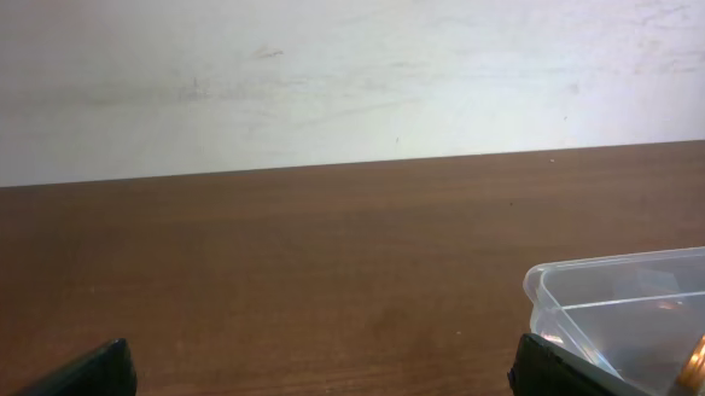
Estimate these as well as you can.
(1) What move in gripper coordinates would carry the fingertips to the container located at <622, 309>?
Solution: Right 19.7 centimeters, down 9.6 centimeters and forward 13.6 centimeters.
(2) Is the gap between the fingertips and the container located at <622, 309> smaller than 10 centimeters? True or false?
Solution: False.
